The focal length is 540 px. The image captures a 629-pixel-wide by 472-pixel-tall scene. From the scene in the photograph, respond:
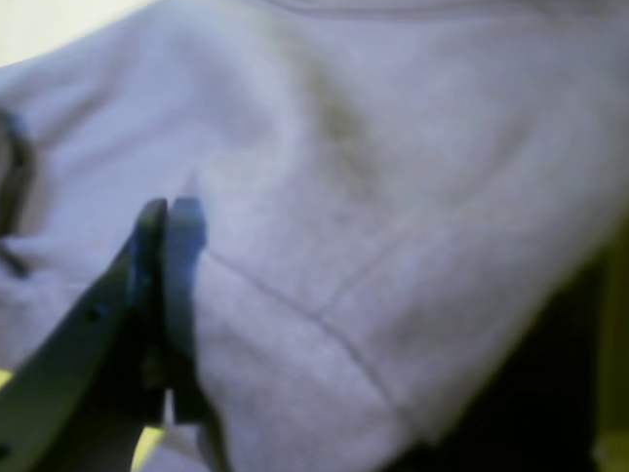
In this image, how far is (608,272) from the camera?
0.14m

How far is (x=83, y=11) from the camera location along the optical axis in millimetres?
241

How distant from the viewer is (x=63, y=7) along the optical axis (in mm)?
246

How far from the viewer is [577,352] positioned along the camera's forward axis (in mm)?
136

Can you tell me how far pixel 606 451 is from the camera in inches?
5.14

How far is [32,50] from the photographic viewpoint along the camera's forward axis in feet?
0.81

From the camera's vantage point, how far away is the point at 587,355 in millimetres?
136
